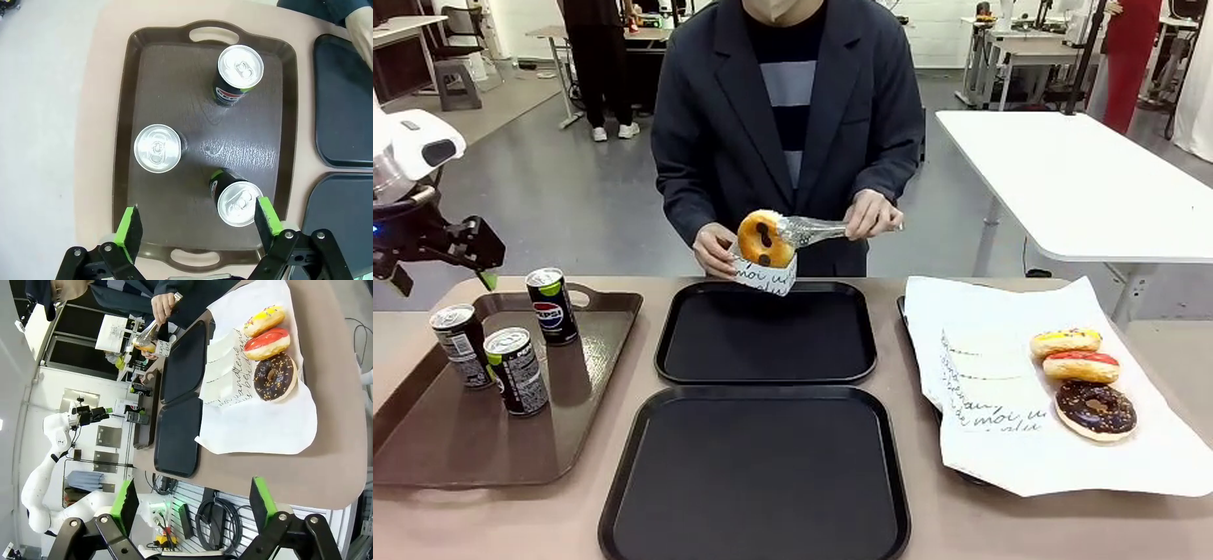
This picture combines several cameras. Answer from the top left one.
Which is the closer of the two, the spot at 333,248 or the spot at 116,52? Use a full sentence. Of the spot at 333,248 and the spot at 116,52, the camera is closer to the spot at 333,248.
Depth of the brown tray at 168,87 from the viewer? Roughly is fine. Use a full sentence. The brown tray at 168,87 has a depth from the camera of 33 centimeters.
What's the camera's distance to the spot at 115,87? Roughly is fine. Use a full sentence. From the viewpoint of this photo, the spot at 115,87 is 34 centimeters away.
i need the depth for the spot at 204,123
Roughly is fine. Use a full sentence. The camera sees the spot at 204,123 at a depth of 33 centimeters.
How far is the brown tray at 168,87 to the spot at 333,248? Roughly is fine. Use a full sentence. The brown tray at 168,87 and the spot at 333,248 sit about 31 centimeters from each other.
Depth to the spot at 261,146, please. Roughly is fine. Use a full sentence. Relative to the camera, the spot at 261,146 sits at a depth of 33 centimeters.
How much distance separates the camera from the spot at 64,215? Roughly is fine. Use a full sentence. The range from the camera to the spot at 64,215 is 35 centimeters.
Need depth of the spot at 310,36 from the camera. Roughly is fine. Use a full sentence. From the viewpoint of this photo, the spot at 310,36 is 32 centimeters away.
